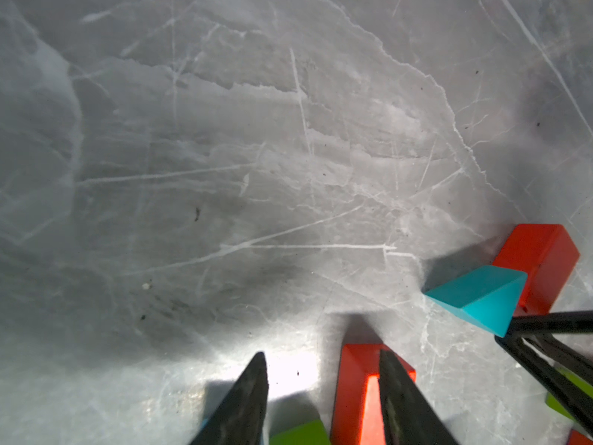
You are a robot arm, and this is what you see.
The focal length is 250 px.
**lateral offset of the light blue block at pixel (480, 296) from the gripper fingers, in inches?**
Right by 3.3 in.

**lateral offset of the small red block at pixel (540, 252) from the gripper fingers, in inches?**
Right by 5.3 in.

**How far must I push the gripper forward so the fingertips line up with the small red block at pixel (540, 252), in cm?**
7.3 cm.

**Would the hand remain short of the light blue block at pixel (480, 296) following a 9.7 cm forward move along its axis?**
No.

